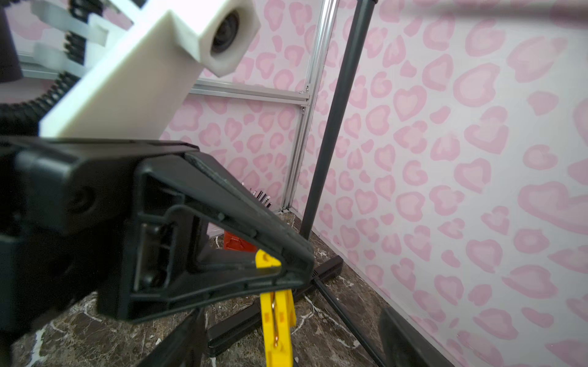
depth reading for point x=227, y=42: 0.09 meters
point x=264, y=40–point x=228, y=50 distance: 0.52 meters
point x=61, y=116 camera range: 0.07 meters
point x=264, y=40 distance from viewpoint: 0.53 meters
point x=137, y=117 camera distance: 0.09 meters
point x=228, y=50 depth from viewpoint: 0.09 meters
dist point x=137, y=117 to point x=266, y=346: 0.11 meters
point x=218, y=265 depth estimate: 0.11 meters
